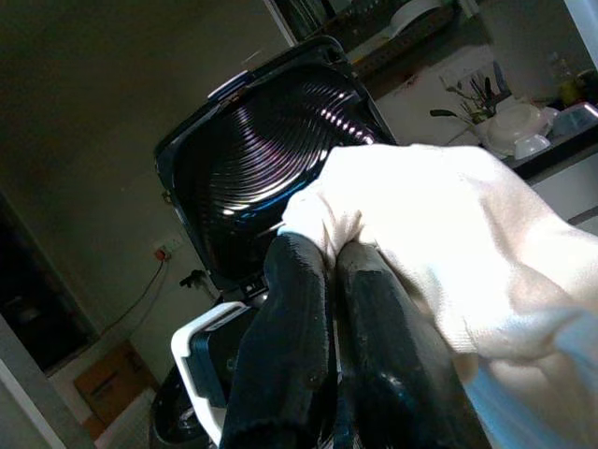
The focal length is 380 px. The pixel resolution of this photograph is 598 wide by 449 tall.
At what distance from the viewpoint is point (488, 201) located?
0.305ft

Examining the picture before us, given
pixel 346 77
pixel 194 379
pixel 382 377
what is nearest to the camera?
pixel 382 377

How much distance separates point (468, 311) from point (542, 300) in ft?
0.05

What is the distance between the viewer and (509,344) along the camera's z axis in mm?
75

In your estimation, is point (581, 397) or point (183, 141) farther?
point (183, 141)

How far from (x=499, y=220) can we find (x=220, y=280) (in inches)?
36.11

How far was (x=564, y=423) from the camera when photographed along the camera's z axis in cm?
7.3

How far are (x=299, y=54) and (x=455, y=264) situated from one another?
32.01 inches

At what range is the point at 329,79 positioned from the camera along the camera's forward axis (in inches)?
31.26

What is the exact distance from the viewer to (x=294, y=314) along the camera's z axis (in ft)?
0.21

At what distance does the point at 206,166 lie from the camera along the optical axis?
3.022 feet

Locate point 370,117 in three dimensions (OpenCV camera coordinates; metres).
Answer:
(0.147, -0.218, 0.787)

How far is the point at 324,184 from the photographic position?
103 millimetres

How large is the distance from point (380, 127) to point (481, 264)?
750mm

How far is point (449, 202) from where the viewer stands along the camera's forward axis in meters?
0.09

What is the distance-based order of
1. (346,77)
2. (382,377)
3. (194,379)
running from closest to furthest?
1. (382,377)
2. (194,379)
3. (346,77)

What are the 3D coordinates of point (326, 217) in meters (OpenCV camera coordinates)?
(0.006, -0.001, 0.092)

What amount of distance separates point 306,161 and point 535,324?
0.77 metres

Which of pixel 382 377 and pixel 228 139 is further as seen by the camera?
pixel 228 139

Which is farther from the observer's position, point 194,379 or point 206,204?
point 206,204

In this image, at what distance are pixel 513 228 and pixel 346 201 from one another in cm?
4.4

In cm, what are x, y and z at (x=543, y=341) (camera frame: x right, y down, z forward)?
(4.7, 2.3, 7.4)

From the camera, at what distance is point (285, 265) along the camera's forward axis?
77 millimetres
